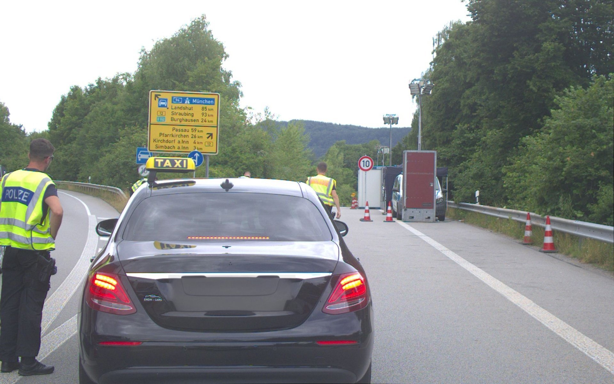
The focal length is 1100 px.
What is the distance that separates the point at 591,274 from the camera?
17863mm

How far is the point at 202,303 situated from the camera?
616 centimetres

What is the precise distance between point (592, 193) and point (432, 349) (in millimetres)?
15921

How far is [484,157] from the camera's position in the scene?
183ft

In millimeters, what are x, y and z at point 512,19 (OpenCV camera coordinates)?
(7886, -6360, 41702)

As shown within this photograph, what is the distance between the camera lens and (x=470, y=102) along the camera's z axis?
60.2 meters

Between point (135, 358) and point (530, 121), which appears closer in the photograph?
point (135, 358)

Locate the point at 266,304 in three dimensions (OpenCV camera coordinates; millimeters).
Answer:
(-217, 653, 6207)

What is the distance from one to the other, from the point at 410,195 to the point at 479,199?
11.8ft

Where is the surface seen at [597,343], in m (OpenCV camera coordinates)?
(2.73, 1.44, 10.23)

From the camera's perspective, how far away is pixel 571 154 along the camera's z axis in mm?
25760

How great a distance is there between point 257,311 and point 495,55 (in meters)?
37.5

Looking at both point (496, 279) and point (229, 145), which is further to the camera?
point (229, 145)

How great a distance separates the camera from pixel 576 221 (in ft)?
74.4

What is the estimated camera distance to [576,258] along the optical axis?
2200 cm

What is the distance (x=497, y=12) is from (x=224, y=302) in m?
39.0

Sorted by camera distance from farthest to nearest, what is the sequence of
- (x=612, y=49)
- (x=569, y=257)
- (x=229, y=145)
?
(x=229, y=145), (x=612, y=49), (x=569, y=257)

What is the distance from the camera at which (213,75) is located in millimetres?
79808

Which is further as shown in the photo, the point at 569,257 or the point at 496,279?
the point at 569,257

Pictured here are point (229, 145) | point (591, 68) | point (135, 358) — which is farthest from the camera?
point (229, 145)

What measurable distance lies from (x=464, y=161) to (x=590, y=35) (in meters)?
18.4

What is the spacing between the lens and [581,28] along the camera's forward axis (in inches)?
1578

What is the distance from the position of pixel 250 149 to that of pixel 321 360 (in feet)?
181
